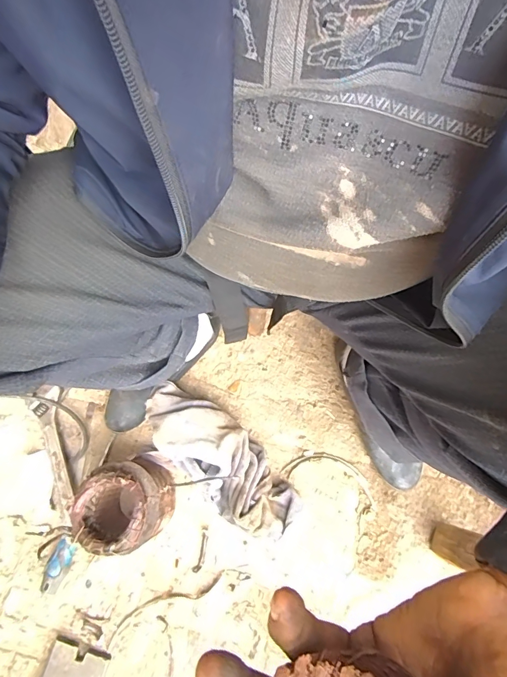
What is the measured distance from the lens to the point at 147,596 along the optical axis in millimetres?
609

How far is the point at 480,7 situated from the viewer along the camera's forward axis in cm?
15.0

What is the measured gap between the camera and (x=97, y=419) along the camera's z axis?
2.251 feet

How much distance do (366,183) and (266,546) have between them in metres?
0.58

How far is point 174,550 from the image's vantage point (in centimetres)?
62.5

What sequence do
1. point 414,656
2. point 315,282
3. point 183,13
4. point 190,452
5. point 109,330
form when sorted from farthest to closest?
1. point 190,452
2. point 109,330
3. point 315,282
4. point 414,656
5. point 183,13

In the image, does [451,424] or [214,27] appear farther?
[451,424]

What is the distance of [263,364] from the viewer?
70.1cm

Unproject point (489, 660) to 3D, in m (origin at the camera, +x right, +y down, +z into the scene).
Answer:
(0.085, 0.116, 0.140)

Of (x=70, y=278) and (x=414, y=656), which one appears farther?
(x=70, y=278)

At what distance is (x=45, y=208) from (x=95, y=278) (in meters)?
0.07

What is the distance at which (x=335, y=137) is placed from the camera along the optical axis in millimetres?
211

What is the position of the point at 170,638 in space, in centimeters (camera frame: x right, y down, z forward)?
(-12.7, 45.7, 59.2)

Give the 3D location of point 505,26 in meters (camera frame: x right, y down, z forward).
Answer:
(0.097, -0.120, 0.150)

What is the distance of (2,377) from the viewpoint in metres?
0.32

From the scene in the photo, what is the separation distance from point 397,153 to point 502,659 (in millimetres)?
223

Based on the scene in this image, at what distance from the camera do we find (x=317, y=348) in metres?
0.71

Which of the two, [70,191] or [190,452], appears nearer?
[70,191]

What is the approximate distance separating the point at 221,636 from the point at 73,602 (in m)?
0.24

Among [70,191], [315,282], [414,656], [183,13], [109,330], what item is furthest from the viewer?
[109,330]

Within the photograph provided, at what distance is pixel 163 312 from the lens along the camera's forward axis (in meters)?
0.39

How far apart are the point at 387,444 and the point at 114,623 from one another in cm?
49.9

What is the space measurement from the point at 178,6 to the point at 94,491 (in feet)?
1.83
